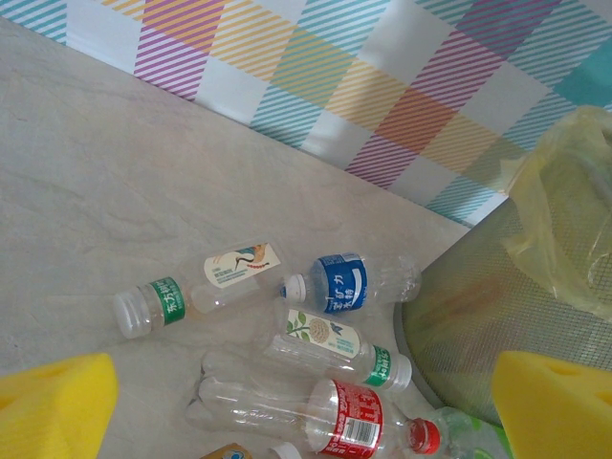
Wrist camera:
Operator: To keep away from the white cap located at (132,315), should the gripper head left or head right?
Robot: Right.
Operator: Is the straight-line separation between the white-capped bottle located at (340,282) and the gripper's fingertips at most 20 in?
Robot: Yep.
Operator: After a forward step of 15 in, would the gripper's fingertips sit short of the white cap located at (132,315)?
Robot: Nope.
